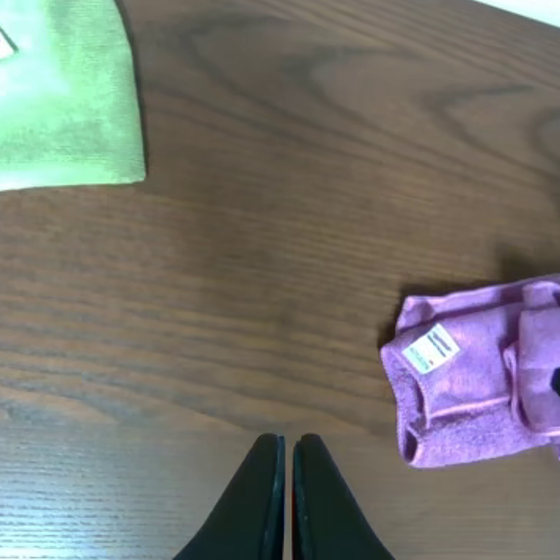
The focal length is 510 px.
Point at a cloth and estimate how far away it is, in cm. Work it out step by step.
Position in the image: (482, 410)
Endpoints: (520, 283), (522, 451)
Size in the image = sqrt((522 - 520)^2 + (451 - 283)^2) = 168 px
Actual size ≈ 11.9 cm
Distance = focal length * actual size / size in the image = 510 * 11.9 / 168 = 36.1 cm
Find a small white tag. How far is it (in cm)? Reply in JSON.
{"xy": [433, 349], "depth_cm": 34.2}
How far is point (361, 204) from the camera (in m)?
0.365
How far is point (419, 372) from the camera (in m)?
0.337
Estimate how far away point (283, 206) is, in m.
0.348
